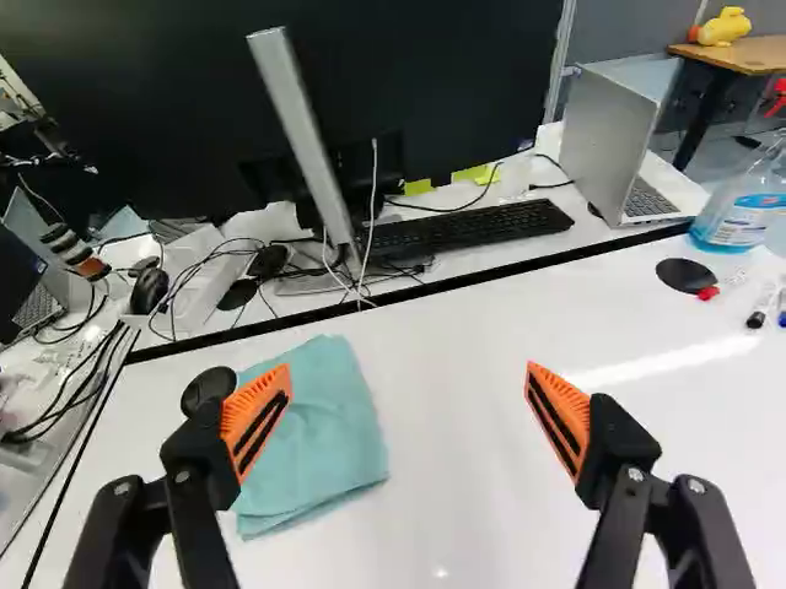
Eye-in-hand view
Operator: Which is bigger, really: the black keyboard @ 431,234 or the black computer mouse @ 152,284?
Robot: The black keyboard
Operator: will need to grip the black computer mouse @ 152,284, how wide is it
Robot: 5.9 cm
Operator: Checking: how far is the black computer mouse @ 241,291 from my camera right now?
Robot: 60.2 cm
